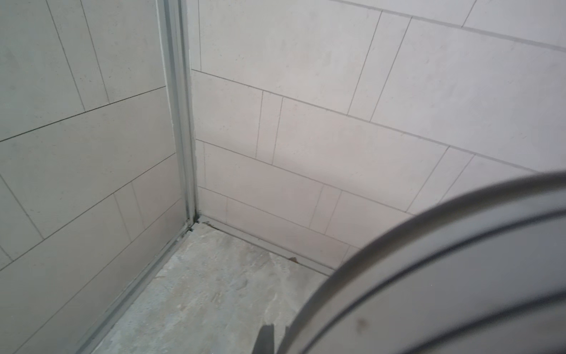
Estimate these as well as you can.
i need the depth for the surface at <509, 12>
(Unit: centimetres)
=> Approx. 29.8 centimetres.
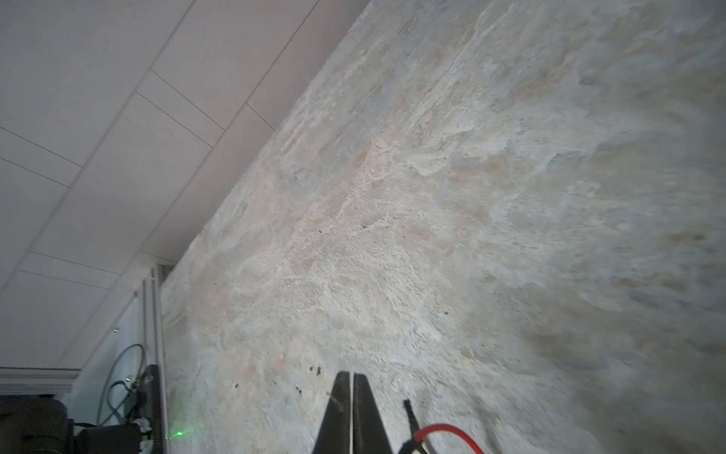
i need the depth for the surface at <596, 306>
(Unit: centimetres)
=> Approx. 14.2 centimetres.
